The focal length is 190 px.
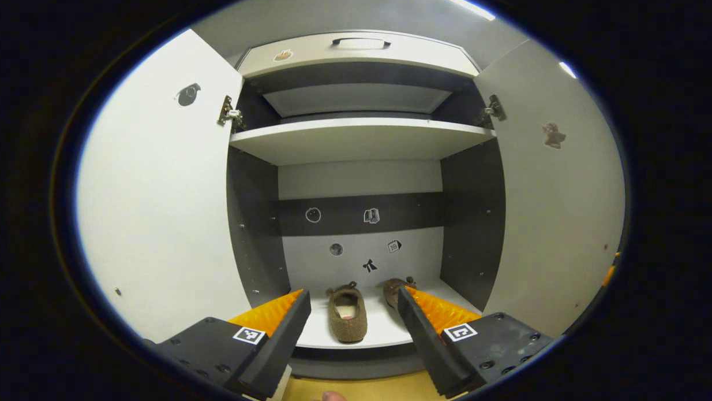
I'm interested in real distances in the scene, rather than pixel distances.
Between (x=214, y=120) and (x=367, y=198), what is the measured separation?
42.8cm

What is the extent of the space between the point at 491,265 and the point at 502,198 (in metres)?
0.16

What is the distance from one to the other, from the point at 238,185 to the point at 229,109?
16.0 centimetres

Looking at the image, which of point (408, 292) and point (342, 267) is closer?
point (408, 292)

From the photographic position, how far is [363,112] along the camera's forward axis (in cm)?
52.1

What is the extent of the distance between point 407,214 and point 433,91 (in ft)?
1.35

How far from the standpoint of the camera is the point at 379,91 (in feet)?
1.35

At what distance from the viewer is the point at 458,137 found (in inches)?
12.65

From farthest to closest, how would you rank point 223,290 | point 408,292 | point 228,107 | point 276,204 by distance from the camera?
point 276,204 → point 228,107 → point 223,290 → point 408,292

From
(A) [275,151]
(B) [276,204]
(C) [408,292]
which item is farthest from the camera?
(B) [276,204]

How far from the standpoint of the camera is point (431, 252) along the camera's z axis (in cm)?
52.4

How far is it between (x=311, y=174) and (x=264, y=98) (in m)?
0.28

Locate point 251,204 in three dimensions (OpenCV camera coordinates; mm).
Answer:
(-220, 9, 346)

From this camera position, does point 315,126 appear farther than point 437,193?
No

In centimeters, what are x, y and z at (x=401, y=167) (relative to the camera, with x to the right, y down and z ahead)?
(13.6, -11.0, 52.7)

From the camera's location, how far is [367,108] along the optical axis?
51.1 cm

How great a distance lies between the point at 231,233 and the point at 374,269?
412 mm

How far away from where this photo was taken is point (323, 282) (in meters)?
0.51

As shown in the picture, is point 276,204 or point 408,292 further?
point 276,204

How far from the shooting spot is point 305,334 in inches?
11.12

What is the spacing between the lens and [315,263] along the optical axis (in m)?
0.51

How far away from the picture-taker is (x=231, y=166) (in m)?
0.27

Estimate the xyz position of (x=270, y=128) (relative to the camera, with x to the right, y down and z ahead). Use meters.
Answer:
(-0.144, -0.141, 0.270)
